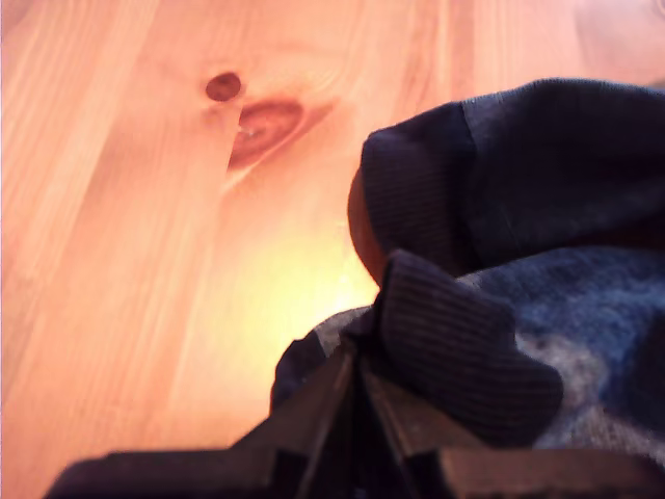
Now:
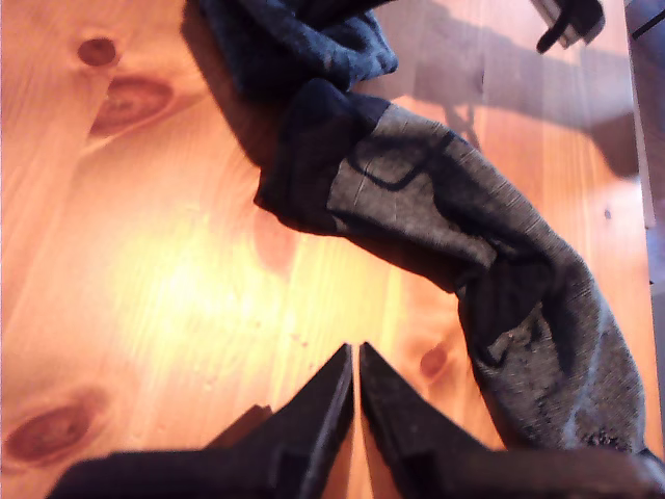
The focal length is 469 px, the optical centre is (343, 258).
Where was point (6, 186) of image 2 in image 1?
[157, 236]
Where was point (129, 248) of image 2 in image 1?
[283, 280]
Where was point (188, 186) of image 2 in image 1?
[334, 202]
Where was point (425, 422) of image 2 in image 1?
on the gripper
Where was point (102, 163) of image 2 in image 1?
[244, 195]
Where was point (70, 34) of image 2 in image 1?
[196, 76]
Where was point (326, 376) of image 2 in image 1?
on the gripper
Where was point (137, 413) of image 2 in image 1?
hidden
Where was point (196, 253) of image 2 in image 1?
[355, 274]
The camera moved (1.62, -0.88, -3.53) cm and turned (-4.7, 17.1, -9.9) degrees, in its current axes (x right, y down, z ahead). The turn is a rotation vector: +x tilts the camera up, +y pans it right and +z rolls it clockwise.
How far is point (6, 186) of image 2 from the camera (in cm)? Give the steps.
Same point in image 1: (157, 236)
Lens distortion: small
Corrected for the turn = (157, 236) rotated by (4.7, -17.1, 9.9) degrees = (-24, 137)
Parallax in y = 137 - 186 = -49 px
Pixels from centre = 137 - 258 = -121 px
Depth = (focal length × move down - pixels from centre × move ahead) / parallax = (469 × (-0.88) - (-121) × (-3.53)) / (-49) = (-412.72 - 427.13) / (-49) = -839.85 / (-49) = 17.1 cm
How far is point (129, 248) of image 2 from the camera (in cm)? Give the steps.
Same point in image 1: (283, 280)
Lens distortion: small
Corrected for the turn = (283, 280) rotated by (4.7, -17.1, 9.9) degrees = (131, 217)
Parallax in y = 217 - 248 = -31 px
Pixels from centre = 217 - 258 = -41 px
Depth = (focal length × move down - pixels from centre × move ahead) / parallax = (469 × (-0.88) - (-41) × (-3.53)) / (-31) = (-412.72 - 144.73) / (-31) = -557.45 / (-31) = 18.0 cm
